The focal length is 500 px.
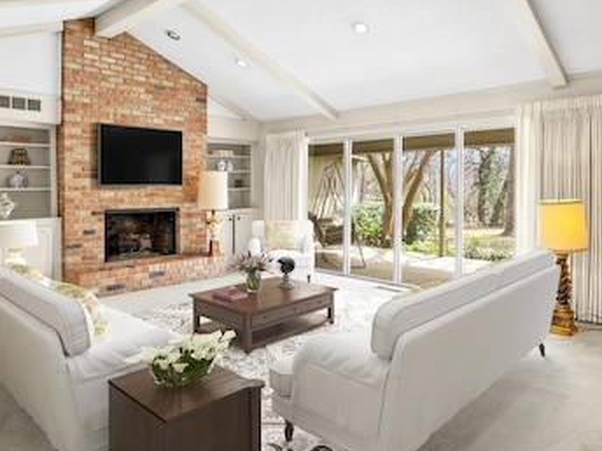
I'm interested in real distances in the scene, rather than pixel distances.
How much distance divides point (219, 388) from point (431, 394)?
95 centimetres

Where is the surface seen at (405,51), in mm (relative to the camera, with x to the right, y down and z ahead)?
(1082, -1807, 4977)

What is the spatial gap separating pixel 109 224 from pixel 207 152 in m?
1.94

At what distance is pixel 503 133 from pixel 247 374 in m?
4.00

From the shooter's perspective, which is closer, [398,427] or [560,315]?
[398,427]

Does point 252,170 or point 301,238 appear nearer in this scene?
point 301,238

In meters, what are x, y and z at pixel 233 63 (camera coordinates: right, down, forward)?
(-0.86, -2.09, 6.30)

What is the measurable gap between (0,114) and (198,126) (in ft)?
7.94

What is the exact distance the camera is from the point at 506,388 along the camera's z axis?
3.24 m

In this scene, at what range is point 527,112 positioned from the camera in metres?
4.98

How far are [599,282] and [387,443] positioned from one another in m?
3.54

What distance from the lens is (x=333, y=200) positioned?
293 inches

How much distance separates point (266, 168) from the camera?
26.0 feet

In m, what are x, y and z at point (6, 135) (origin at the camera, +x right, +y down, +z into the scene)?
(-3.59, -1.12, 6.18)

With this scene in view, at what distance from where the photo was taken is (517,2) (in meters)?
3.66

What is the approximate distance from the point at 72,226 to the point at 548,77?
216 inches

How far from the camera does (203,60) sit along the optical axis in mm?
6439

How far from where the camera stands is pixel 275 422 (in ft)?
9.46

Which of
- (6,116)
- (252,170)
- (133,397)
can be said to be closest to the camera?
(133,397)

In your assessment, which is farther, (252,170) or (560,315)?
(252,170)

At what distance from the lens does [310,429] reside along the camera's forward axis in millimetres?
2460

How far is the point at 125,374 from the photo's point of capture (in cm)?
230

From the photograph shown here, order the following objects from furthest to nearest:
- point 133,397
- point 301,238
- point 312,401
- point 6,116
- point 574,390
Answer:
1. point 301,238
2. point 6,116
3. point 574,390
4. point 312,401
5. point 133,397
